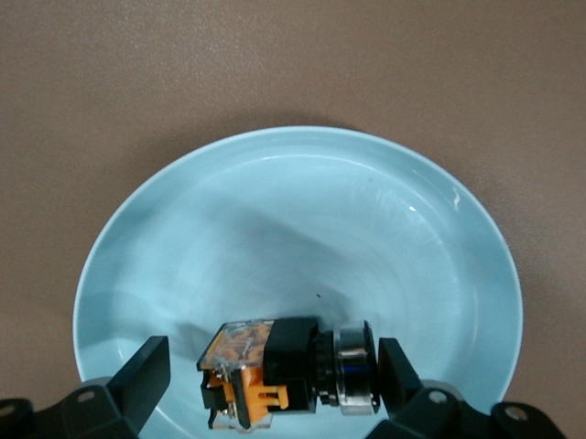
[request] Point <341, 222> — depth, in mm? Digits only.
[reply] 149
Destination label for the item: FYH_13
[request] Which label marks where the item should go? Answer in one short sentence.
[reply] The item should go to FYH_13.
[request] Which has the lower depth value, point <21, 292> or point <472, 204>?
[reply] point <472, 204>
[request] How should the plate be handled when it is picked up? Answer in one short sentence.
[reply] Grip it gently by the rim and keep it level so that nothing slides off.
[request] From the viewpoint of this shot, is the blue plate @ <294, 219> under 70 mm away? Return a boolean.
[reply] False
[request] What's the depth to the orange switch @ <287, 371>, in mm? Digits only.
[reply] 130
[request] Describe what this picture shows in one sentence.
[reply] A black and orange component with a clear cover and a silver ring sits between two black gripper fingers over a light blue plate on a brown surface.
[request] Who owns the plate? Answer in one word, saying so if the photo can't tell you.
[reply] Unknown
